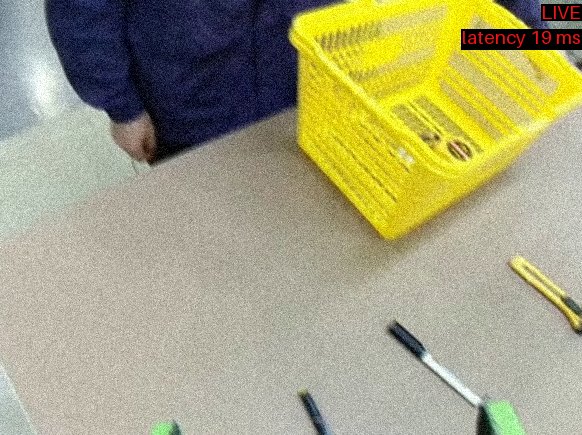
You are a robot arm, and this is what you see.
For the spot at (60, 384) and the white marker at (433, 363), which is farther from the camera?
white marker at (433, 363)
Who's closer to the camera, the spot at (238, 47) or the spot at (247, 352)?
spot at (247, 352)
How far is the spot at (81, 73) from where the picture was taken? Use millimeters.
667
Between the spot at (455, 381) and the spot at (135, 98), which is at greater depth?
spot at (135, 98)
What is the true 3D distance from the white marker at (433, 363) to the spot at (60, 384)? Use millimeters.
403
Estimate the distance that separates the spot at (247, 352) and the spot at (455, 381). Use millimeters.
236
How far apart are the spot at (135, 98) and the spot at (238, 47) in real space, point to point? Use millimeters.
166
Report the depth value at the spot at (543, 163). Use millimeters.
808
